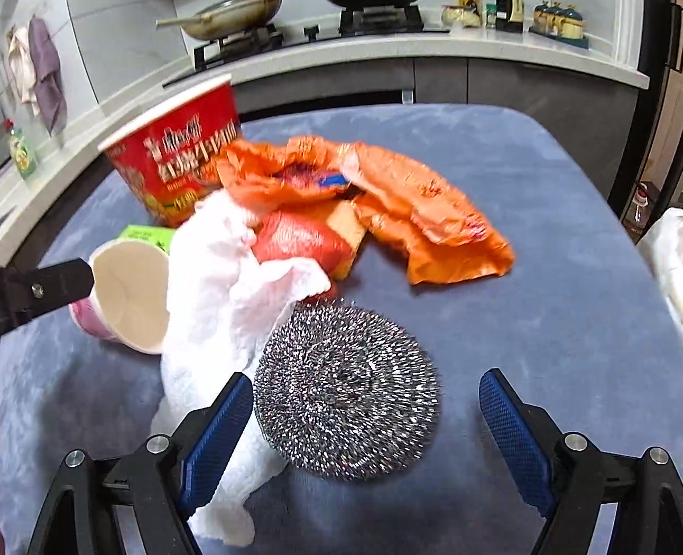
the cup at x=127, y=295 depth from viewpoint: 0.157 meters
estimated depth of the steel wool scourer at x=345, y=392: 0.125 meters
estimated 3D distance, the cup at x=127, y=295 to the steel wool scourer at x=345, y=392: 0.132 meters
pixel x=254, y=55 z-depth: 0.658 meters
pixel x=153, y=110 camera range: 0.266 meters
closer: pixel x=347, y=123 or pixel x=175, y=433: pixel x=175, y=433
